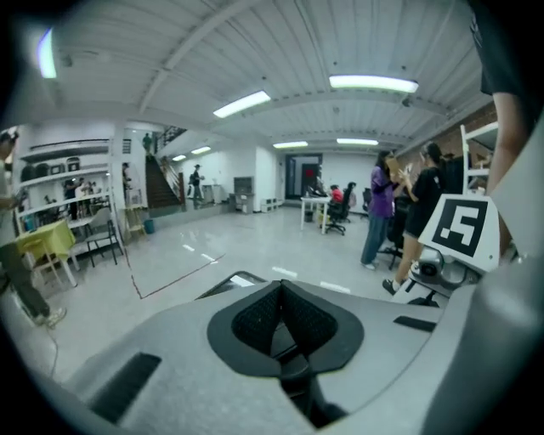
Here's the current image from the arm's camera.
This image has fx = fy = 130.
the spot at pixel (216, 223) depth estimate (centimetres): 317
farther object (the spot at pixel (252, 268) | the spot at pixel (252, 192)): spot at pixel (252, 192)
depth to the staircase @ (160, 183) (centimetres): 406
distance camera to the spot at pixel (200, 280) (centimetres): 122
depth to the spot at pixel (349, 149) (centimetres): 440
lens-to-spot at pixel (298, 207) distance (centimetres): 601
